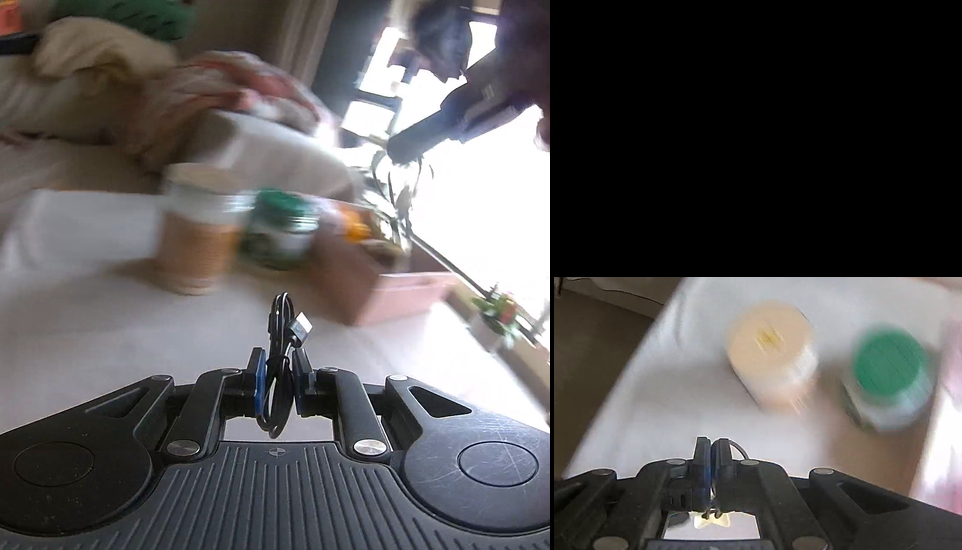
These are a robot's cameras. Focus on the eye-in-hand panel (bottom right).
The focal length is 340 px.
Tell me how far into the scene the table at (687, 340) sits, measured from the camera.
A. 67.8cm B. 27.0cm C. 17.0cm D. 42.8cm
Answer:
D
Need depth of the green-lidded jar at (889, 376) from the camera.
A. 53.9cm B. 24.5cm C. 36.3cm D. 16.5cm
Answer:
B
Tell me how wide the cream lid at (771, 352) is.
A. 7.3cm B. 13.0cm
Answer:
A
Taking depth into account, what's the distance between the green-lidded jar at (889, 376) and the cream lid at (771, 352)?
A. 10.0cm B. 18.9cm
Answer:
A
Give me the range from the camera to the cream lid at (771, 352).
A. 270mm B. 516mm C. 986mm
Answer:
A
